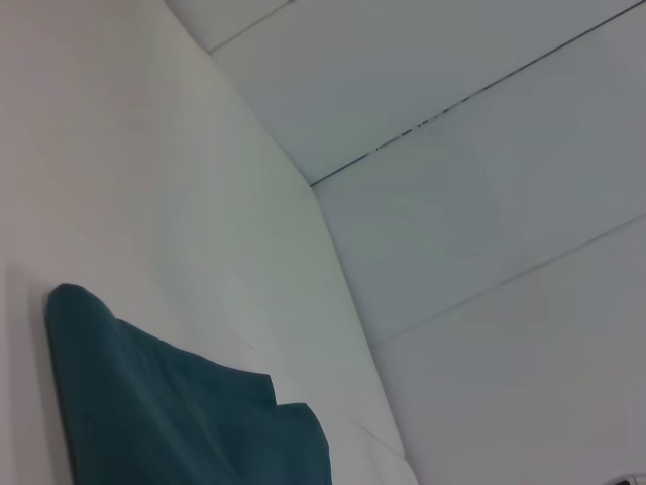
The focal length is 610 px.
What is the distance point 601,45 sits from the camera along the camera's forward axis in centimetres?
112.6

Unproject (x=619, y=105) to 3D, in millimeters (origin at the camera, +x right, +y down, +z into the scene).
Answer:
(516, -241, 1060)

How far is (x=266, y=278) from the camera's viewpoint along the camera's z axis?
2.332ft

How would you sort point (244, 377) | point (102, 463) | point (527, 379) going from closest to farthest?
point (102, 463), point (244, 377), point (527, 379)

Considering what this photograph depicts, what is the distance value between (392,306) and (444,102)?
16.49 inches

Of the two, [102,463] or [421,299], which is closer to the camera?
[102,463]

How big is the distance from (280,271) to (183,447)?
0.400m

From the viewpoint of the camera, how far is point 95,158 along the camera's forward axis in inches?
18.36

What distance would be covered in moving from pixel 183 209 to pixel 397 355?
0.562 meters

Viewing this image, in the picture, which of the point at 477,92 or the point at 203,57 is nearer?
the point at 203,57

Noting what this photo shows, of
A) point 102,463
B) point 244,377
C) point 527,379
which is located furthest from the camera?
point 527,379

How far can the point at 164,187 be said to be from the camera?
56.0 centimetres

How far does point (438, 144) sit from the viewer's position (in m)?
1.190

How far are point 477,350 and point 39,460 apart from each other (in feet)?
2.588

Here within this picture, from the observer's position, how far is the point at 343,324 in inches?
37.55

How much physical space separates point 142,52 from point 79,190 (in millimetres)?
323

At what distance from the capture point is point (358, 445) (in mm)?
733

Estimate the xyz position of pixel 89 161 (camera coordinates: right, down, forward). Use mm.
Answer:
(-167, -63, 456)

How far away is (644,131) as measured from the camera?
1018 millimetres

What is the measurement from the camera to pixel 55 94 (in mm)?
456

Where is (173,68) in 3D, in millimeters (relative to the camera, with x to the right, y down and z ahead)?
(-177, -220, 763)

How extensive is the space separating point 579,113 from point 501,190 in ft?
0.626
